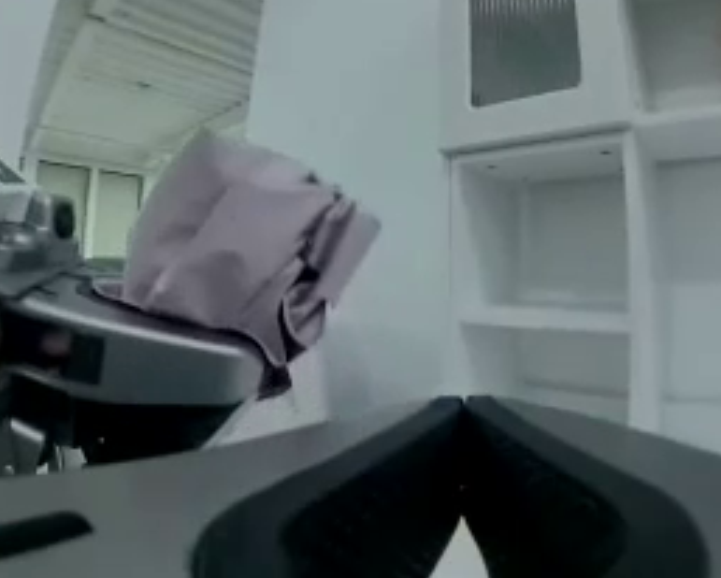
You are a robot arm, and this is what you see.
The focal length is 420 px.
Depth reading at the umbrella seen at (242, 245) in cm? Roughly 16.9 cm.
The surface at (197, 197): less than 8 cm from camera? No.
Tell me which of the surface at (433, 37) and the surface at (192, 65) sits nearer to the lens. The surface at (433, 37) is in front.
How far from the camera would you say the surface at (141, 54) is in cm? Depth: 287.8 cm.
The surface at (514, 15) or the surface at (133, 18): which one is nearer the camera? The closer one is the surface at (514, 15).
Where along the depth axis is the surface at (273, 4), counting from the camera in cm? It's 148.7 cm away.
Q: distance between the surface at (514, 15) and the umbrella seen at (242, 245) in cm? 56.6 cm
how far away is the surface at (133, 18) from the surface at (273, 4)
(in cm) Just about 155.6 cm.
